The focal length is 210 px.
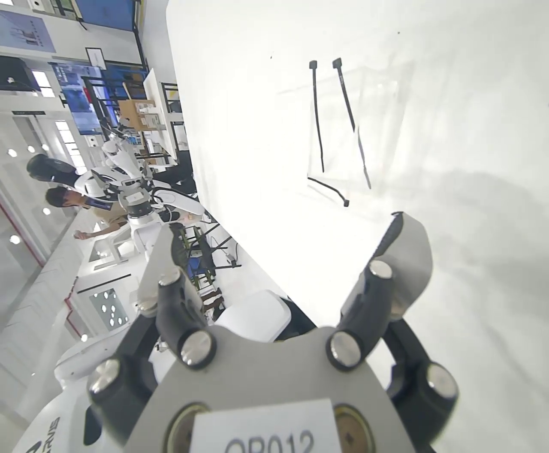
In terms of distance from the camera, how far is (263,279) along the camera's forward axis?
2.295m

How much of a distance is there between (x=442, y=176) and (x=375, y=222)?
6.1 centimetres

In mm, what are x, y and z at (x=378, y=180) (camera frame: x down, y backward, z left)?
(-30, -165, -86)

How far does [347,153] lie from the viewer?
0.183m

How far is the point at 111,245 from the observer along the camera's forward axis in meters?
4.671

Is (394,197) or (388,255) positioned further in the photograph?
(394,197)

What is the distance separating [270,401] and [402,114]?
0.580 feet

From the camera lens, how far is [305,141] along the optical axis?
0.225 meters

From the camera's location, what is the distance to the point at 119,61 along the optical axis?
3.863 meters

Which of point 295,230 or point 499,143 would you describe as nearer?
point 499,143

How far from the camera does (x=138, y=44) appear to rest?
12.772 feet

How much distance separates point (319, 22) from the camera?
0.569ft

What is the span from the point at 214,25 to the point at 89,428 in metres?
0.754

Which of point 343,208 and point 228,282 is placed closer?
point 343,208

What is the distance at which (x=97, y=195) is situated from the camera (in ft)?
4.705

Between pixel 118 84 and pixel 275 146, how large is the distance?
4732 mm

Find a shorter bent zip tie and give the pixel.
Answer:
[337,191]

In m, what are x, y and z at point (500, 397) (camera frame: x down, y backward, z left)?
(0.125, -0.130, -0.152)
